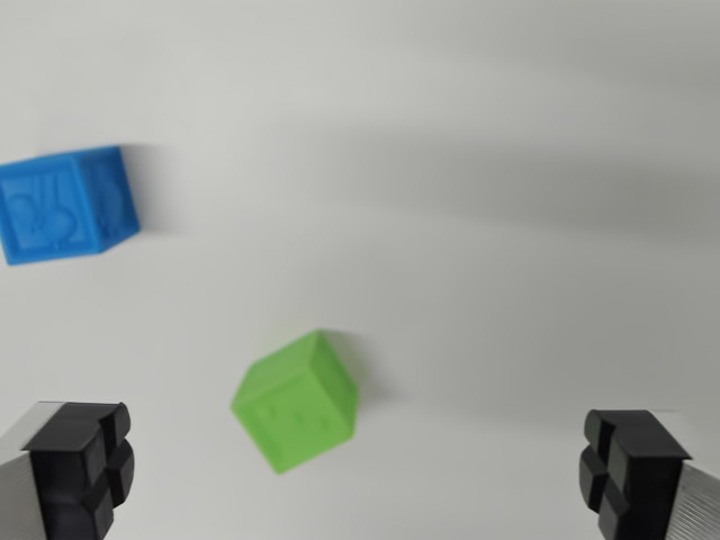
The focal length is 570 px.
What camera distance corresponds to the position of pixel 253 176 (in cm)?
34.4

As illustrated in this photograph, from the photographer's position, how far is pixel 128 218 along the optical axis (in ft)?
1.127

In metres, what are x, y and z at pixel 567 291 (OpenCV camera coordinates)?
(0.126, 0.013, 0.363)

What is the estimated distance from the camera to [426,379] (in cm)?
38.1

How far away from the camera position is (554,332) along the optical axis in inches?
14.58

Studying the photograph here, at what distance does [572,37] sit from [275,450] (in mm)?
291

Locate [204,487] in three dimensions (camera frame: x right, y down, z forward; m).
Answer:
(-0.117, 0.153, 0.407)

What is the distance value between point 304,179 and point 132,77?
0.113 m

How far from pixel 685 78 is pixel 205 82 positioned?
274mm

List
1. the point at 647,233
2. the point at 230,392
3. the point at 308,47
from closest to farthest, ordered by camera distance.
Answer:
the point at 308,47, the point at 647,233, the point at 230,392

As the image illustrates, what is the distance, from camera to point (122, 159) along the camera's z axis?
0.342 meters

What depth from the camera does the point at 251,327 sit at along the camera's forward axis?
37.2 cm

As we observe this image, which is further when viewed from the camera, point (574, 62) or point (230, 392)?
point (230, 392)

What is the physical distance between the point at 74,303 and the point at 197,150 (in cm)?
13.0

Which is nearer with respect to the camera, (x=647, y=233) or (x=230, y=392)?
(x=647, y=233)

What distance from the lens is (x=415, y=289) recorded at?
36.3cm

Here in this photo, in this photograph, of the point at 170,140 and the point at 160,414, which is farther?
the point at 160,414

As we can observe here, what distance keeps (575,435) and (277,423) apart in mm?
204

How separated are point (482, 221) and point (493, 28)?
10.9 centimetres

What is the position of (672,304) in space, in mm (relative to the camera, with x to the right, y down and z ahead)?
(192, 21, 364)

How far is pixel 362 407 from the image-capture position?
0.388m

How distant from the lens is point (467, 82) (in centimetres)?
32.8

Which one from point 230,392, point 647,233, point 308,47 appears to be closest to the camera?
point 308,47
